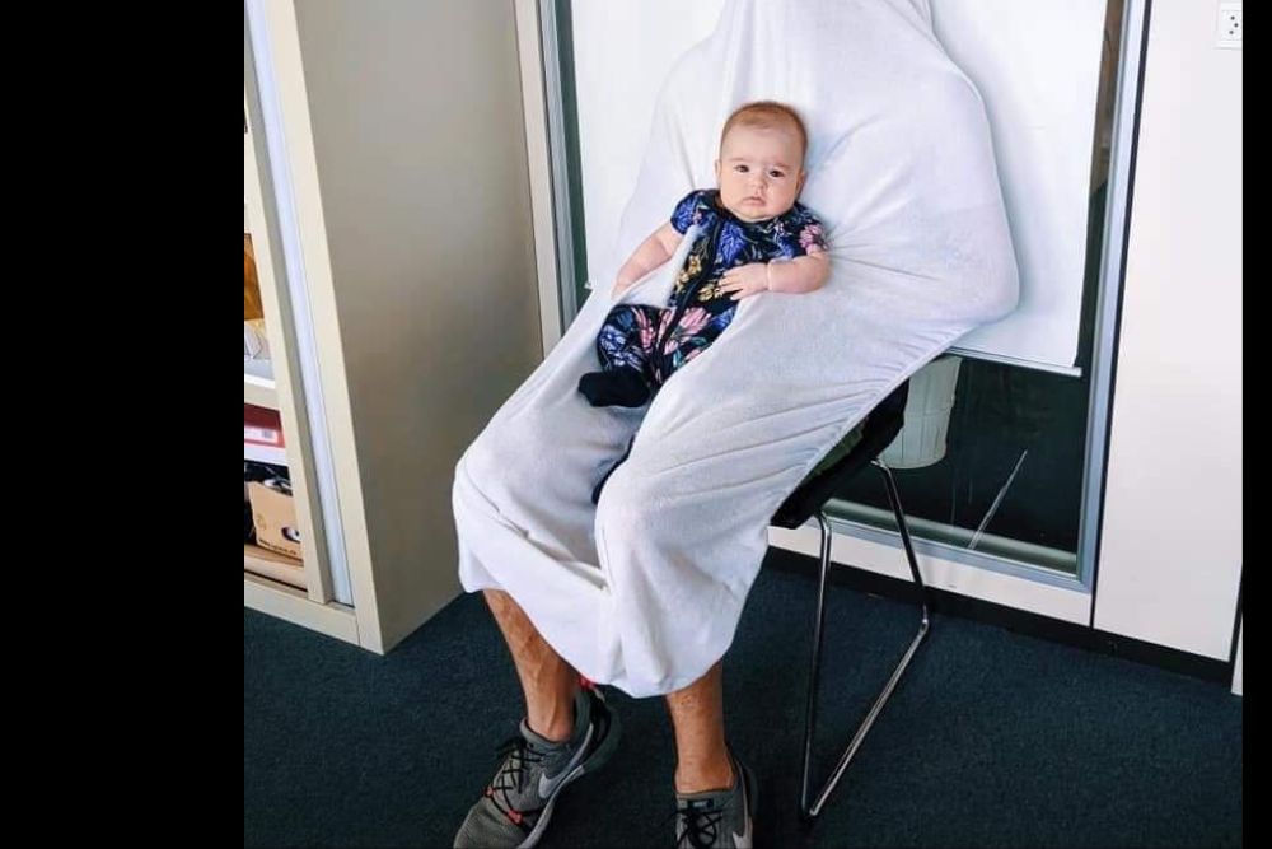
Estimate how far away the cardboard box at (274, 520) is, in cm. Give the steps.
Opposite edges: (268, 481), (280, 555)
True size ≈ 13.6 cm
Size in pixels = √((280 − 268)² + (555 − 481)²) = 75 px
Focal length ≈ 1230 px
Depth = focal length × true size ÷ size in pixels = 1230 × 13.6 ÷ 75 = 223.0 cm
